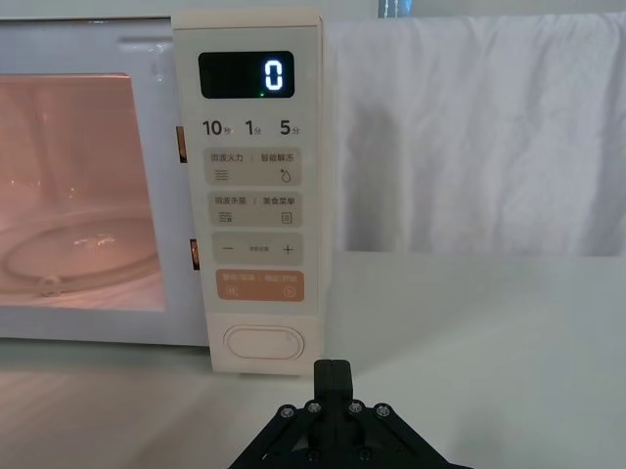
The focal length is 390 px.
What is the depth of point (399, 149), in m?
0.57
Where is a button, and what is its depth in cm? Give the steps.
Location: (261, 342)
Opposite edges: (224, 342), (303, 342)
Apparent size = 303 − 224 = 79 px
Actual size ≈ 5.7 cm
Distance from the camera = focal length × actual size / apparent size = 390 × 5.7 / 79 = 28.1 cm
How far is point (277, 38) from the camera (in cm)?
20.3
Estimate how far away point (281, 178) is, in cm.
23.1
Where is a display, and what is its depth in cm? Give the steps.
Location: (229, 73)
Opposite edges: (200, 75), (294, 74)
Apparent size = √((294 − 200)² + (75 − 74)²) = 94 px
Actual size ≈ 5.2 cm
Distance from the camera = focal length × actual size / apparent size = 390 × 5.2 / 94 = 21.6 cm
